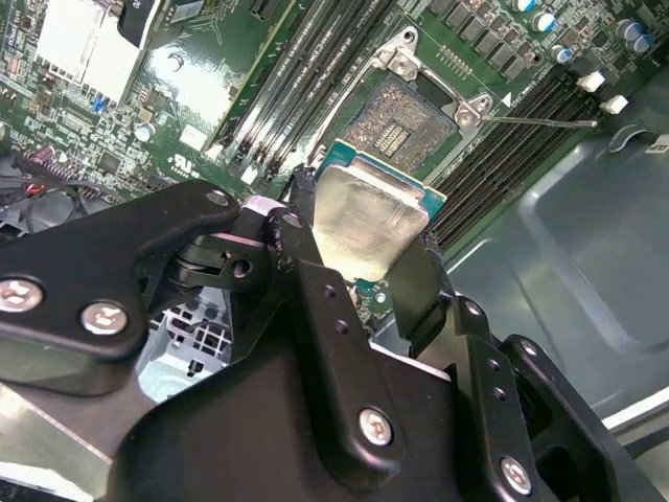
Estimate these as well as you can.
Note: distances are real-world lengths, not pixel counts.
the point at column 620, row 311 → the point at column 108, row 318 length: 7.7 inches
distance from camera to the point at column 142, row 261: 3.0 inches
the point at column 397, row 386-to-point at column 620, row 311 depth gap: 3.7 inches
